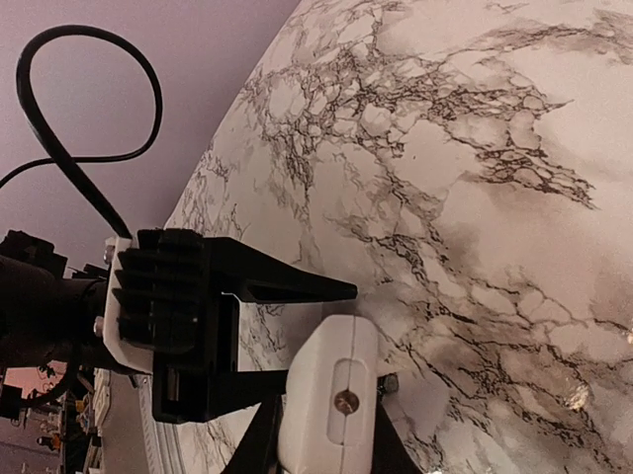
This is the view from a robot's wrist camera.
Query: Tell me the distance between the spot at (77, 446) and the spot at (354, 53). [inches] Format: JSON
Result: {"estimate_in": 134.6}
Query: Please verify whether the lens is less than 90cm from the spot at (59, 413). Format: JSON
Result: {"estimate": false}
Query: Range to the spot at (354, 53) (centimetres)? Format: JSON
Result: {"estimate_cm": 29.4}
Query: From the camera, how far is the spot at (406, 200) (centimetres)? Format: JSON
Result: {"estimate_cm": 19.2}
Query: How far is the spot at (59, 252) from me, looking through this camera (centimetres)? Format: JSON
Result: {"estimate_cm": 60.7}
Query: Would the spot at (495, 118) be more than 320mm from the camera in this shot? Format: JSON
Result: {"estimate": false}
